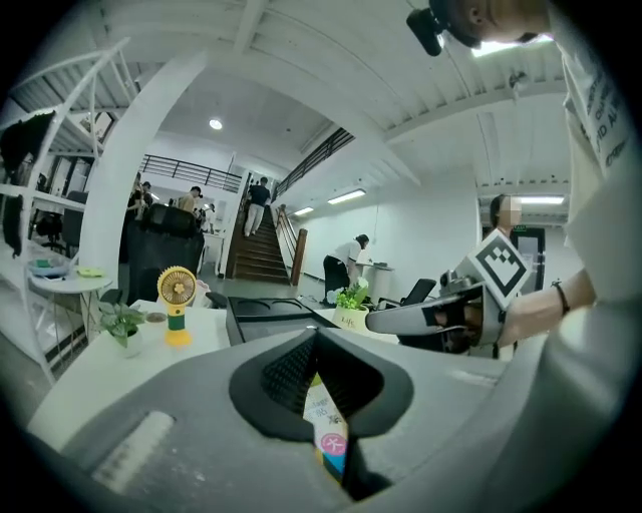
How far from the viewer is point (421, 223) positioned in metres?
2.379

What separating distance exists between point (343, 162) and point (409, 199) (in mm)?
1460

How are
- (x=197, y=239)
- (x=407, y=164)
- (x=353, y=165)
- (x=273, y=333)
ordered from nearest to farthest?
(x=273, y=333), (x=197, y=239), (x=407, y=164), (x=353, y=165)

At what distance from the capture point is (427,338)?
13.6 centimetres

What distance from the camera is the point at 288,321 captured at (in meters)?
0.329

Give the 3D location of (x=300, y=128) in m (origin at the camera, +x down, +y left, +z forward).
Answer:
(-5.016, 0.703, 5.000)

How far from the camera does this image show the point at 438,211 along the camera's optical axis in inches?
83.88

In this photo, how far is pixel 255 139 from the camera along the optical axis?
5.554m

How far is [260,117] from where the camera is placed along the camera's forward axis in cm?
442.1

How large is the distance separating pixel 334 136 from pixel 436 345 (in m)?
4.252

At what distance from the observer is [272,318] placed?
0.311 m

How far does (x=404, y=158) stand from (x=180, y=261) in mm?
3017

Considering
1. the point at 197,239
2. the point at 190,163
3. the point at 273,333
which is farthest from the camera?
the point at 190,163

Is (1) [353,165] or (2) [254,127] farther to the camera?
(2) [254,127]

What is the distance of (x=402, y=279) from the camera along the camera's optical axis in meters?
2.564

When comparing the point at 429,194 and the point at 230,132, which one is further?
the point at 230,132

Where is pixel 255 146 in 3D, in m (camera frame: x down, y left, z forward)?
(-4.825, 2.805, 5.662)

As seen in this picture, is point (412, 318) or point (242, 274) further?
point (242, 274)

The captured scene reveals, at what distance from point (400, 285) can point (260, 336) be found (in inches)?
113.35

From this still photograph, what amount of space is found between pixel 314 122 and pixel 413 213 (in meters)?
5.019

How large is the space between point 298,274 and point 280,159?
5.775 meters

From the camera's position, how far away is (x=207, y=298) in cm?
80.5

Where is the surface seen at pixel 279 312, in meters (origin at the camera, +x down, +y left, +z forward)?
(0.137, 0.092, 0.340)
